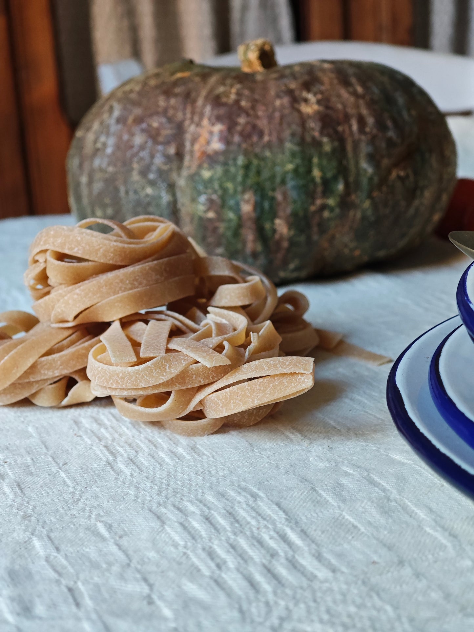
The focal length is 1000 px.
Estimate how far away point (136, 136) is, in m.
0.685
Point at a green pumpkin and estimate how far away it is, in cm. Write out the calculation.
Position in the image: (270, 162)
Edges: (71, 149), (453, 171)
Apparent span = sqrt((453 - 71)**2 + (171 - 149)**2) = 383 px
Real span ~ 26.1 cm
Depth = focal length * real span / apparent span = 1000 * 26.1 / 383 = 68.1 cm
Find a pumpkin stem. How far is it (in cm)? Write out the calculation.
Position in the image: (257, 55)
Edges: (239, 57), (274, 55)
Apparent span = sqrt((274 - 239)**2 + (57 - 55)**2) = 35 px
Real span ~ 2.5 cm
Depth = focal length * real span / apparent span = 1000 * 2.5 / 35 = 71.4 cm
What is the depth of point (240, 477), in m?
0.448
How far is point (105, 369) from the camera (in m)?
0.486
